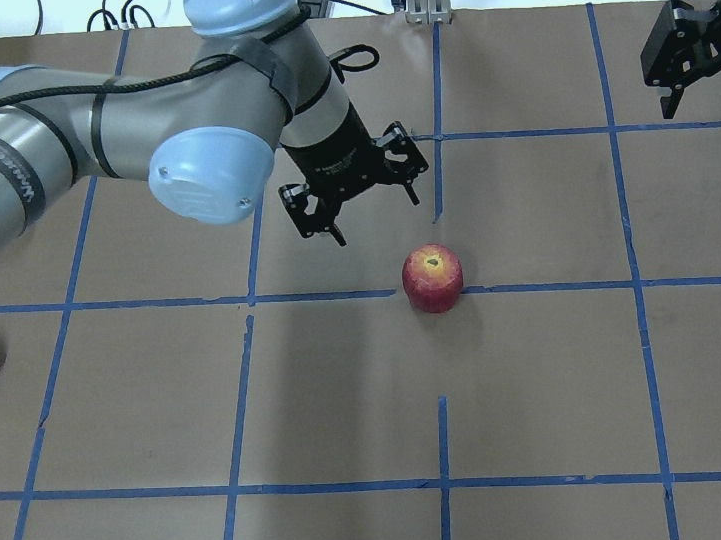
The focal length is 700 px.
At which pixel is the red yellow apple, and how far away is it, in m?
(432, 273), 0.831 m
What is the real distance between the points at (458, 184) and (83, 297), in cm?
51.3
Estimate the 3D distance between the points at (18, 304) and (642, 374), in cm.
79.5
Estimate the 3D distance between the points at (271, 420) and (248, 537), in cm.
13.3
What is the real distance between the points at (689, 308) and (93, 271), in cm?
76.7
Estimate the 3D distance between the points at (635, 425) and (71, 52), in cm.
99.8
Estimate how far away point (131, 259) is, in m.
0.932
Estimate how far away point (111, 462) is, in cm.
81.4
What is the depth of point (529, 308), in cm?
86.6
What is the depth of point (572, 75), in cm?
101.1
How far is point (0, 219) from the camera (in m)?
0.422
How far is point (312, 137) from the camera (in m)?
0.605
